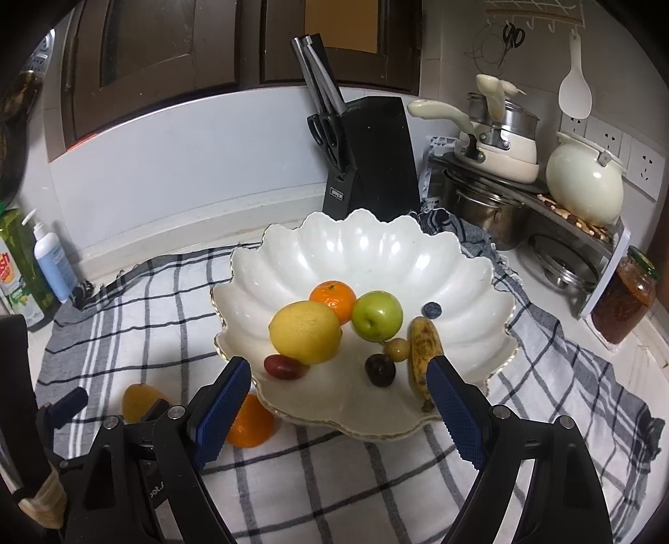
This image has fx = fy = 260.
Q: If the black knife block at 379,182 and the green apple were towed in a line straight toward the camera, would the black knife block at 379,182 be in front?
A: No.
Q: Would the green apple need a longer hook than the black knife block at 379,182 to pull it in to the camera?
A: No.
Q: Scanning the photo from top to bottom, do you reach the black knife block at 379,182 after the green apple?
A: No.
